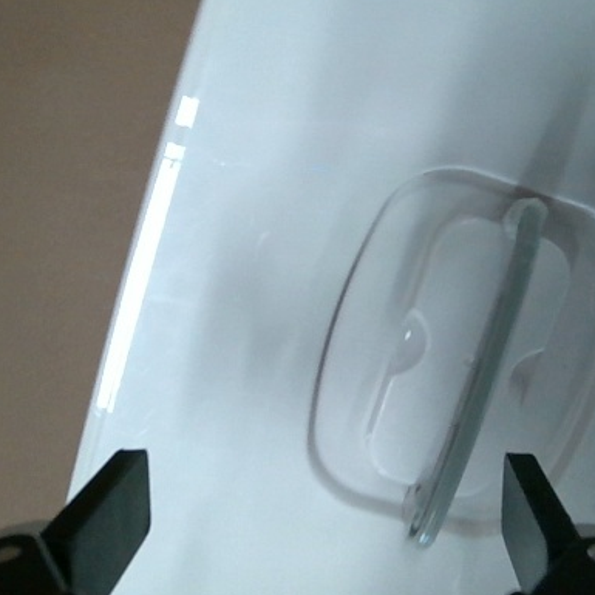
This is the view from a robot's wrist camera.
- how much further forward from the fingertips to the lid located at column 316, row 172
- Still 0.044m.
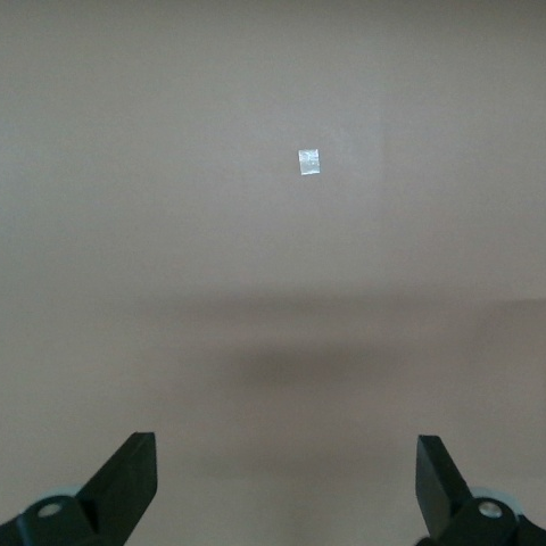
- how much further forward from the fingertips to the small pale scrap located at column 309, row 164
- Still 0.400m.
